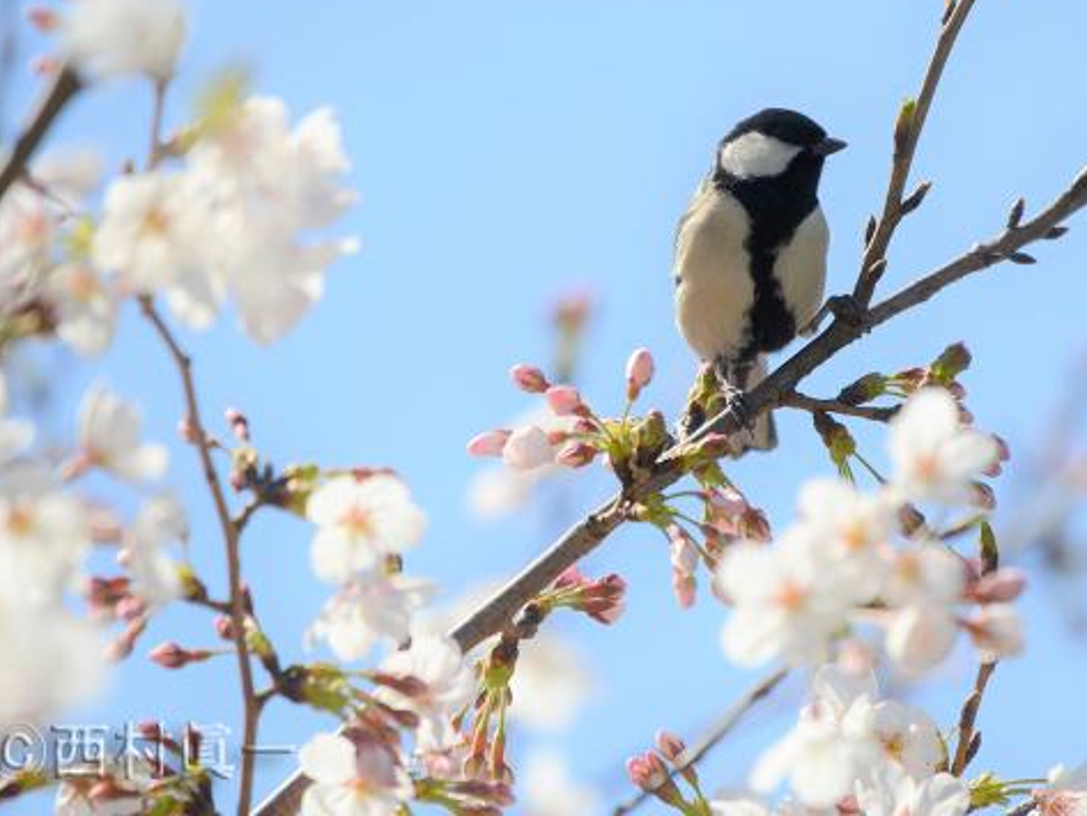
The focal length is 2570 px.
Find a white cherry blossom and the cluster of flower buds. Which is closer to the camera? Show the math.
White cherry blossom: pixel (780, 601), depth ≈ 69.9 cm
Cluster of flower buds: pixel (577, 426), depth ≈ 91.4 cm
Compare the depths: 69.9 < 91.4
Answer: white cherry blossom
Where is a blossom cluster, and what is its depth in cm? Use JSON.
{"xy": [876, 562], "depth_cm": 69.9}
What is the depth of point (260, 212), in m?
0.72
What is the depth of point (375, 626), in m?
0.76
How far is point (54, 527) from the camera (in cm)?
66.1
